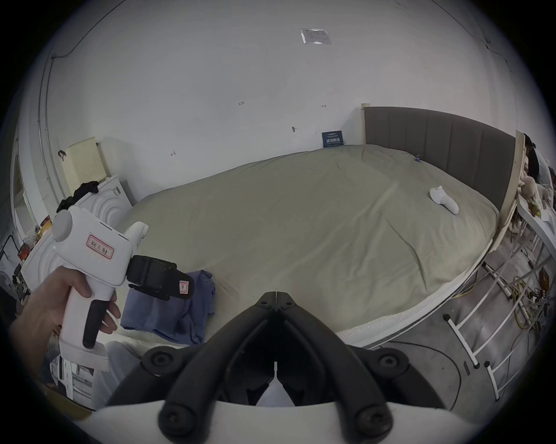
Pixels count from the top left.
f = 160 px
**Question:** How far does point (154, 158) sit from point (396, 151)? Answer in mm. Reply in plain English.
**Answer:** As the crow flies, point (396, 151) to point (154, 158) is 1790 mm.

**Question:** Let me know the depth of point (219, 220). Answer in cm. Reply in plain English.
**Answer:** From where the picture was taken, point (219, 220) is about 54.2 cm away.

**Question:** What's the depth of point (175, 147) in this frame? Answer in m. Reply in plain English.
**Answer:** Point (175, 147) is at a depth of 1.070 m.

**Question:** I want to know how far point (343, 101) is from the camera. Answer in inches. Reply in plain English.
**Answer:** Looking through the camera, point (343, 101) is about 39.8 in away.

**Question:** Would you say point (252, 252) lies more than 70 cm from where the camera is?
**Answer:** no

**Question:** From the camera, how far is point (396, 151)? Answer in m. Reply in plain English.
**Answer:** The estimated depth of point (396, 151) from the camera is 0.745 m.

